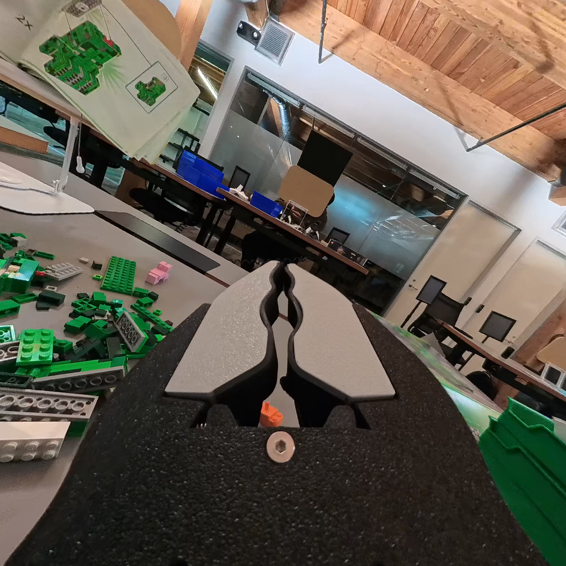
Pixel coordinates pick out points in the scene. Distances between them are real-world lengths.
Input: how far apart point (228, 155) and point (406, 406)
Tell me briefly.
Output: Approximately 4.31 meters.
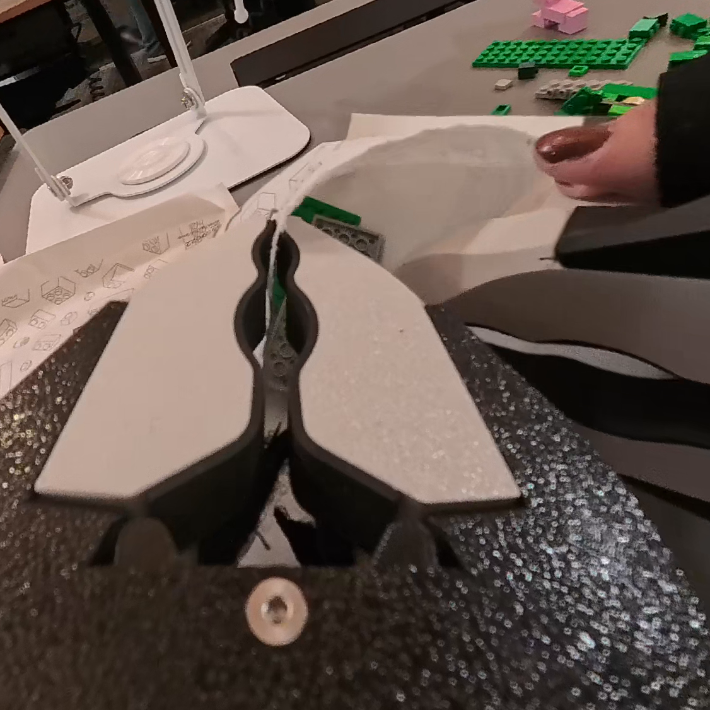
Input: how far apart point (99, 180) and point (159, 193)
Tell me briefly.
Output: Approximately 0.08 meters.
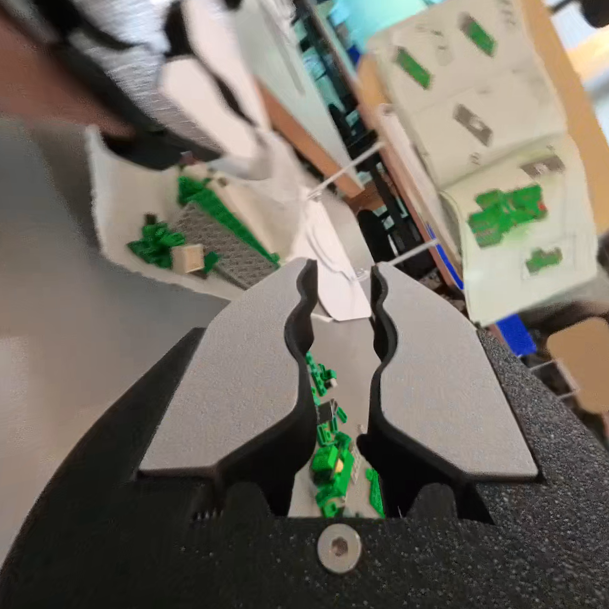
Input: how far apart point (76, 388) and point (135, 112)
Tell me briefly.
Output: Approximately 0.12 meters.
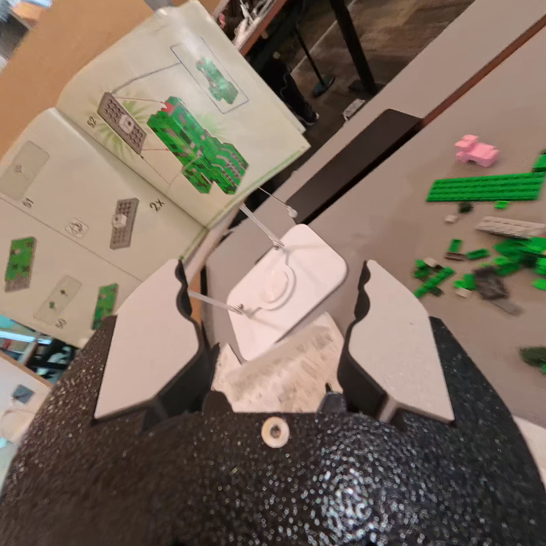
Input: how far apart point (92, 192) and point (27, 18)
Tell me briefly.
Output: Approximately 4.06 meters.
